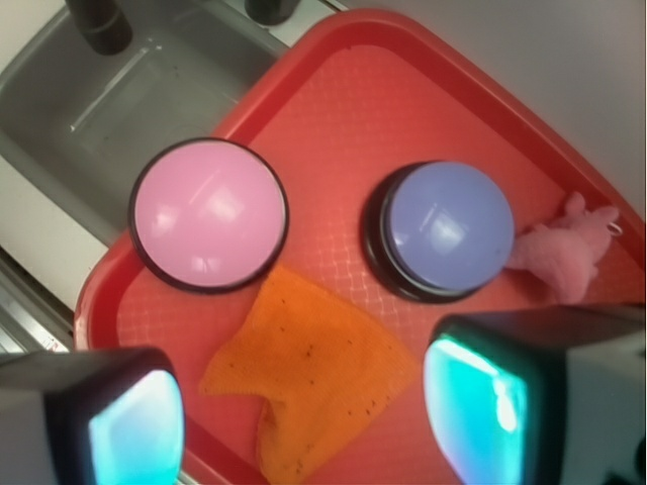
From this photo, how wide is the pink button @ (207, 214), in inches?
3.1 in
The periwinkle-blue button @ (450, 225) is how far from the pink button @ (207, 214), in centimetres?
12.5 cm
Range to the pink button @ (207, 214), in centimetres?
16.2 cm
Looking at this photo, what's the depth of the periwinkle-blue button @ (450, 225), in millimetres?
175 mm
